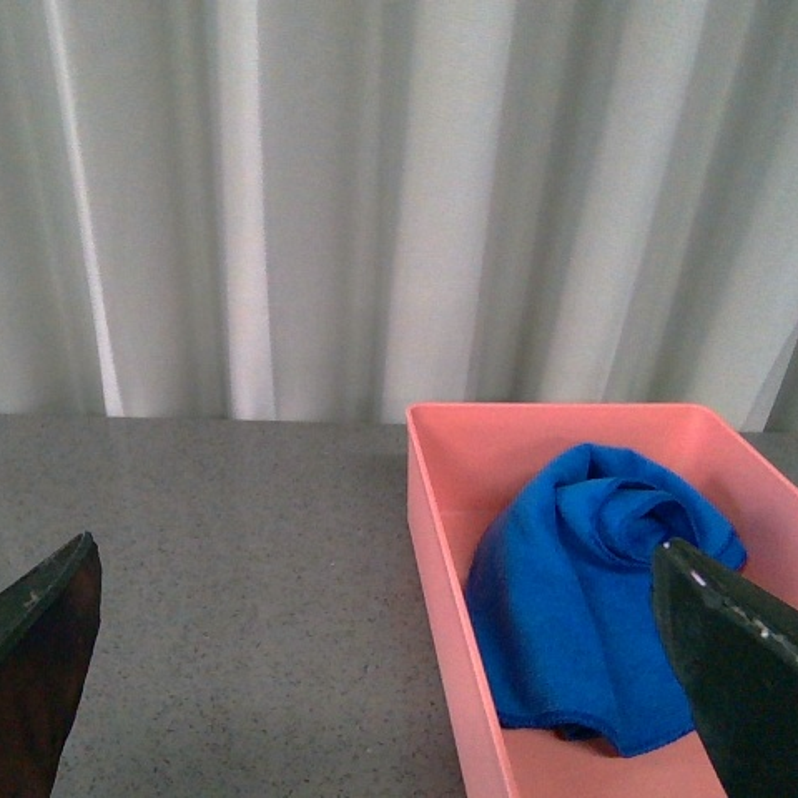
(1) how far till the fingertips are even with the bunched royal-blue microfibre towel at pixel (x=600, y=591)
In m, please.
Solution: 0.226 metres or so.
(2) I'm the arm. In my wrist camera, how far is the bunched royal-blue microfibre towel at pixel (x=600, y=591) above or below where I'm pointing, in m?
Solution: I'd say 0.239 metres down.
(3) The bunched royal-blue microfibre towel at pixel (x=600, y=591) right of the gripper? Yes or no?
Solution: yes
